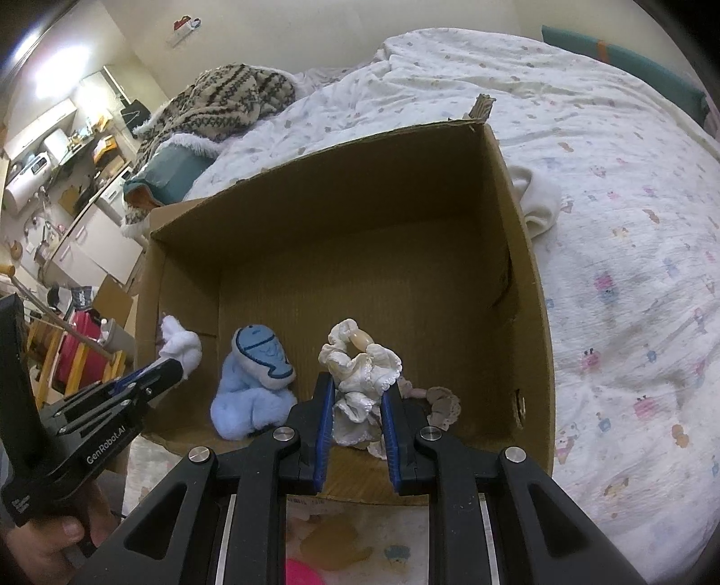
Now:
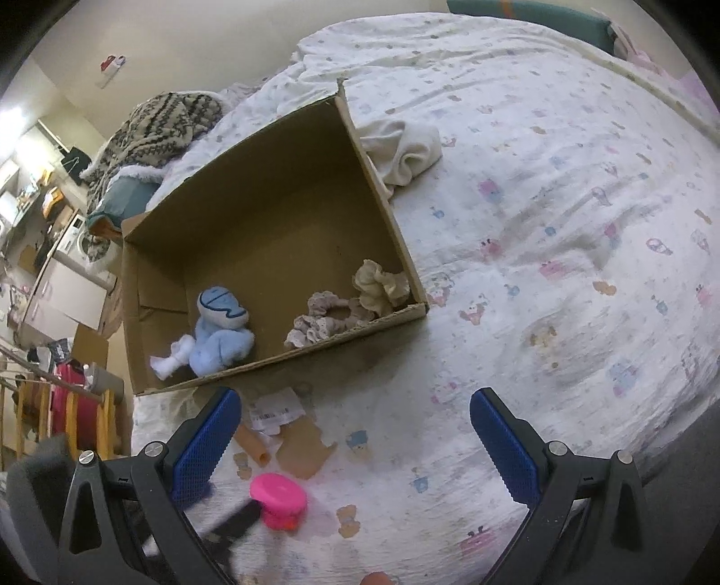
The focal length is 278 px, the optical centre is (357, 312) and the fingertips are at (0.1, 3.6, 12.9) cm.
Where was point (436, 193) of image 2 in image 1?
[547, 273]
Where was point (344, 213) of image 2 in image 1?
[442, 276]
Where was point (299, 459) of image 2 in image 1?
[325, 555]
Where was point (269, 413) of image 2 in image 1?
[300, 499]
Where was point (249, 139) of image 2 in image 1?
[346, 145]
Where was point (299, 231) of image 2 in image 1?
[379, 282]
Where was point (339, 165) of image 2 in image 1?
[449, 209]
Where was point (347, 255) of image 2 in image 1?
[435, 333]
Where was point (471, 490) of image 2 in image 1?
out of view
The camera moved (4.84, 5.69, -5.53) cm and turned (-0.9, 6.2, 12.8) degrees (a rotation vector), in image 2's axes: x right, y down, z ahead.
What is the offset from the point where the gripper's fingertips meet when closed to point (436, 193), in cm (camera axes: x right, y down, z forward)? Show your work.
Same point in image 1: (547, 273)
Lens distortion: too large to triangulate
Estimated depth ≈ 27.2 cm
Right of the camera ≈ 8.5 cm
Down from the camera ≈ -12.8 cm
Offset = (right, down, depth) - fingertips = (8.5, -12.8, 27.2) - (0.1, 3.6, 12.9) = (8.4, -16.4, 14.3) cm
Between the fingers? no
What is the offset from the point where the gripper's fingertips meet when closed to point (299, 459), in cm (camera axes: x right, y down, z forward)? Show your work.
Same point in image 1: (325, 555)
Lens distortion: too large to triangulate
Estimated depth ≈ 20.5 cm
Right of the camera ≈ -4.9 cm
Down from the camera ≈ 12.3 cm
Offset = (right, down, depth) - fingertips = (-4.9, 12.3, 20.5) - (0.1, 3.6, 12.9) = (-5.0, 8.7, 7.6) cm
Between the fingers? no
